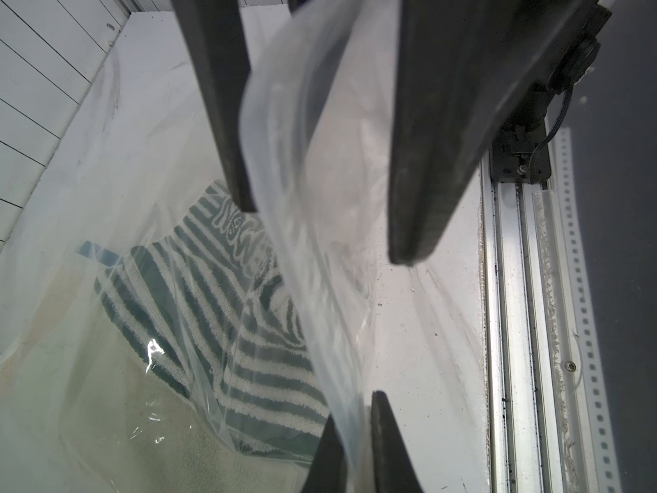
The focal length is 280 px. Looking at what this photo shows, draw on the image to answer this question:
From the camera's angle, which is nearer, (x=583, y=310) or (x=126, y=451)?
(x=583, y=310)

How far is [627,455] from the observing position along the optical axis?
233mm

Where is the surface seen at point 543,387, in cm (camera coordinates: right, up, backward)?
(21.7, -13.2, -26.2)

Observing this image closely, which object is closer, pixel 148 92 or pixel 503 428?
pixel 503 428

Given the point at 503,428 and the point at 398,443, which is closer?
the point at 398,443

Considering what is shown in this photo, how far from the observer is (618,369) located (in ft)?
0.835

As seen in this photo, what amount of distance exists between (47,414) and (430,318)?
1.488 ft

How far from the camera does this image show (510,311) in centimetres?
29.0

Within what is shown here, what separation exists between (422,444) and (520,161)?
1.082ft

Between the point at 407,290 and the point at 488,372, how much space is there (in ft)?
0.368

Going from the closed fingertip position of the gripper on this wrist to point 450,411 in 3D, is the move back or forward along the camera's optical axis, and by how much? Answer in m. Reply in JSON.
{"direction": "forward", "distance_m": 0.176}

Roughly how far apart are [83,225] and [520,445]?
0.607 meters

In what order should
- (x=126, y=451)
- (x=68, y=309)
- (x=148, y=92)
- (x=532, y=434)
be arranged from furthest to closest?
(x=148, y=92) > (x=68, y=309) > (x=126, y=451) > (x=532, y=434)

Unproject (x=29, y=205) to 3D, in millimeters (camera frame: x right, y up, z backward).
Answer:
(-462, 60, -463)

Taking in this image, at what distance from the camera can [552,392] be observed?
0.259 m

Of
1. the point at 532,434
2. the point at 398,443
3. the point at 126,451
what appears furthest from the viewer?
the point at 126,451

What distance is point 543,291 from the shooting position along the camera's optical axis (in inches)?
11.41

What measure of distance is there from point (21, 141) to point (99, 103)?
0.422 feet

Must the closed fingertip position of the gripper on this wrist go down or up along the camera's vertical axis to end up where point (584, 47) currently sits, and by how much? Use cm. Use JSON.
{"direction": "up", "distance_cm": 22.7}

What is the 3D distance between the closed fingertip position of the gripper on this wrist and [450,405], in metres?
0.236

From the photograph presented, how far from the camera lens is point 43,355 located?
0.369 m

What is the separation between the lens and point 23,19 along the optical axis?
487 mm

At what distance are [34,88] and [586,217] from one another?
0.853 m

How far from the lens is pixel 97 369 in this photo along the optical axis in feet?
1.150

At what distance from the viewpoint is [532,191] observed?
0.329 metres

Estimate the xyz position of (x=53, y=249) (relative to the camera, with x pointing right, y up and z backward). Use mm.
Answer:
(-393, -4, -425)

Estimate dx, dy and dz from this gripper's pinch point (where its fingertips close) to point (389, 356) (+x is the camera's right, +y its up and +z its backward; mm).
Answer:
(61, -62, -203)
